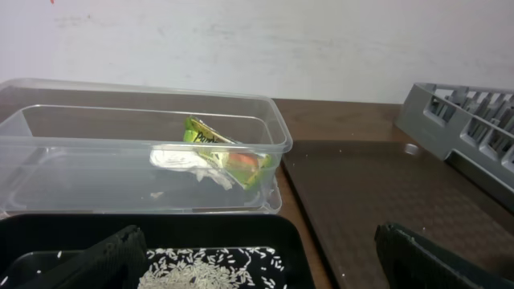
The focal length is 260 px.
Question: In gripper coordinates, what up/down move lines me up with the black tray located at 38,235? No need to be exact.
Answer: 10 cm down.

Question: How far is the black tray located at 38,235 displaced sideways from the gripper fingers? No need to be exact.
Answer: 20 cm to the left.

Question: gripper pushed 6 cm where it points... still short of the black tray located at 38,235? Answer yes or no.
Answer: yes

